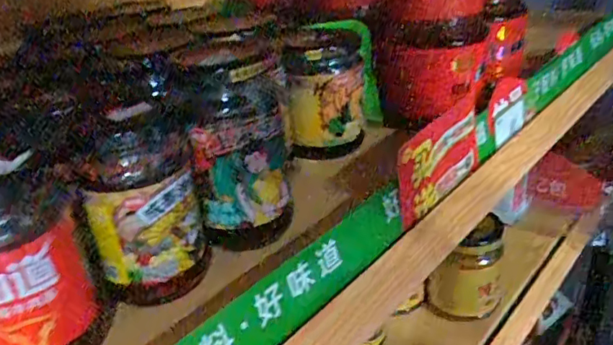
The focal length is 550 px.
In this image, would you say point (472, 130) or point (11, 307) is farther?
point (472, 130)

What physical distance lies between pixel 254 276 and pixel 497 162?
21.9 cm

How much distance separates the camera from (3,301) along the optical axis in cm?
22.8

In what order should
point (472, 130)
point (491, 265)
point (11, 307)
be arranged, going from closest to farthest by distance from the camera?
1. point (11, 307)
2. point (472, 130)
3. point (491, 265)

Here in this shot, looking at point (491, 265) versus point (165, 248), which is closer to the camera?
point (165, 248)

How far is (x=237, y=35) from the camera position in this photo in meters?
0.36

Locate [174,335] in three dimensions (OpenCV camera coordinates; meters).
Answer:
(-0.071, 0.087, 0.296)

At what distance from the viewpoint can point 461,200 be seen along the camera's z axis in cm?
39.5

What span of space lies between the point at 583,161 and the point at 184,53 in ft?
1.88

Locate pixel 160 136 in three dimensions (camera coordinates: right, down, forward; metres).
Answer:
(-0.075, -0.018, 0.285)

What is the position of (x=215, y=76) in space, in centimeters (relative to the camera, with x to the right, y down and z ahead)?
(-4.7, -5.0, 28.5)

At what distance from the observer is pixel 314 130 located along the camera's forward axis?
423 millimetres

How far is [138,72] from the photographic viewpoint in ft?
0.98

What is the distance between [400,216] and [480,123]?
0.12m

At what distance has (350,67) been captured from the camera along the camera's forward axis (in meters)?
0.41

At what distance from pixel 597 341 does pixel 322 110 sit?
0.60 metres

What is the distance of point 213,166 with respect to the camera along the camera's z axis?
305 mm

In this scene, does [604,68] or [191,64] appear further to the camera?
[604,68]

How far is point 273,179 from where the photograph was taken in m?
0.32

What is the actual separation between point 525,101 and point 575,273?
1.147 ft

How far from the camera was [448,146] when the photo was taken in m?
0.39

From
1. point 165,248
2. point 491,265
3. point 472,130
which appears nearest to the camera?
point 165,248

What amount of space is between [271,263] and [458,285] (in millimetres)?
279
